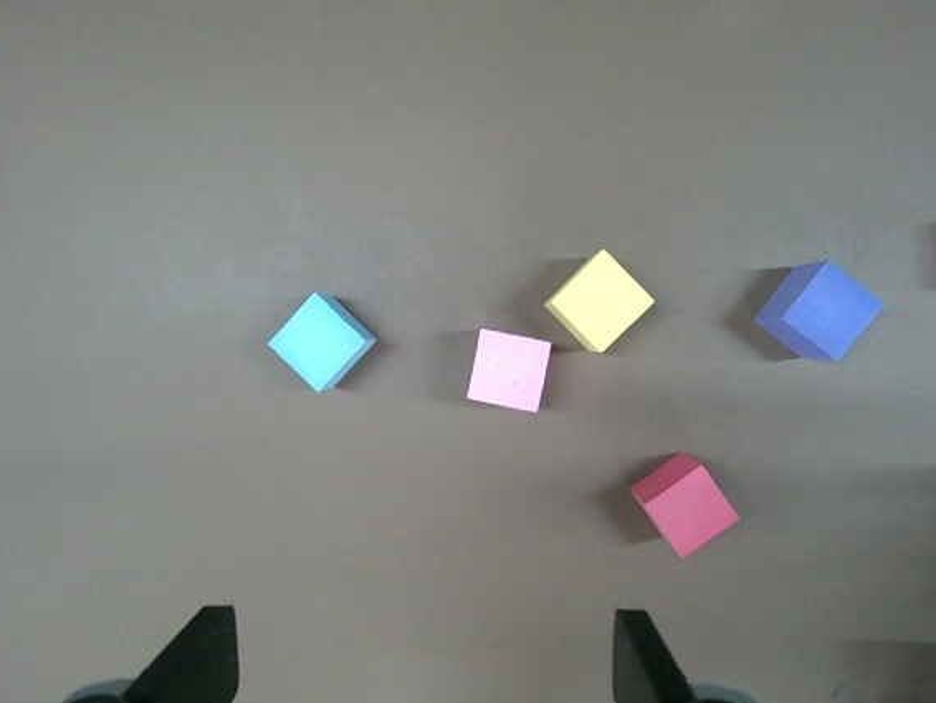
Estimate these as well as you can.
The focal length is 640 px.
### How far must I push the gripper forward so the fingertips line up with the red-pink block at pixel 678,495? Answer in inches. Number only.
14.9

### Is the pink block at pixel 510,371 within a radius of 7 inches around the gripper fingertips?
nope

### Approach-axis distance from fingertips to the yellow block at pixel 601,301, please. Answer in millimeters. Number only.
372

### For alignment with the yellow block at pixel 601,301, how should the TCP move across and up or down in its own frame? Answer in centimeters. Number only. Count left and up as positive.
[-12.1, 11.4]

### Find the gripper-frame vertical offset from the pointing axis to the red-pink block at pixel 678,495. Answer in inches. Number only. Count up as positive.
-1.9

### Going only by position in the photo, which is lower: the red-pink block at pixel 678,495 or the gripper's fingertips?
the gripper's fingertips

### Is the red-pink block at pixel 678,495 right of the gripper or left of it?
right

